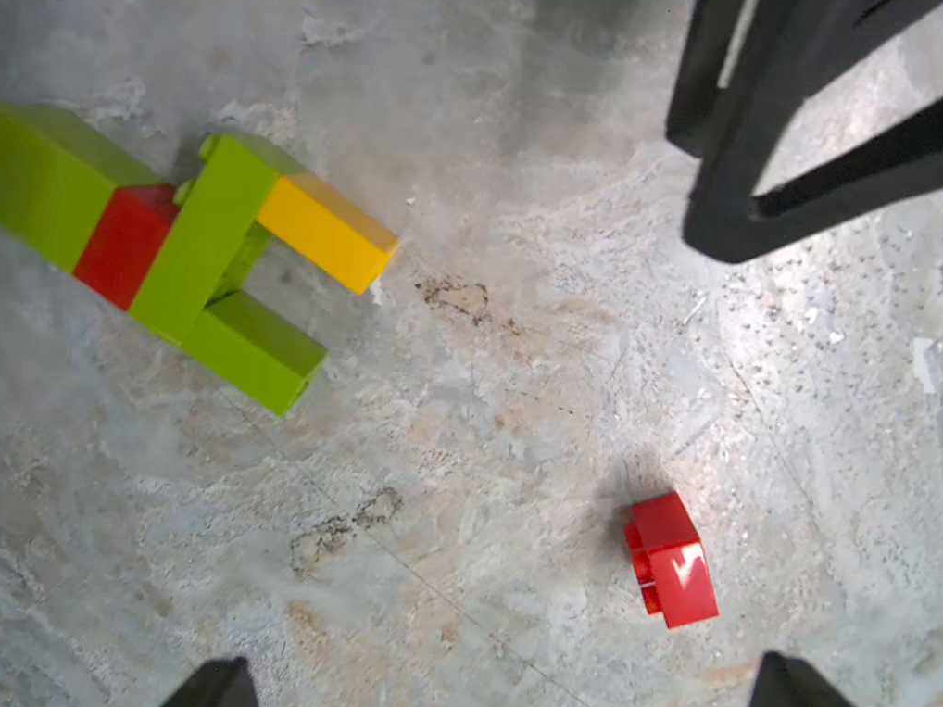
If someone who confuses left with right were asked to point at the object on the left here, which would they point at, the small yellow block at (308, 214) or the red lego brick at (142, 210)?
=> The small yellow block
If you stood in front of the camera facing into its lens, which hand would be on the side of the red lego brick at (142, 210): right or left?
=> Right
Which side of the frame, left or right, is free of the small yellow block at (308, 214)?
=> Right
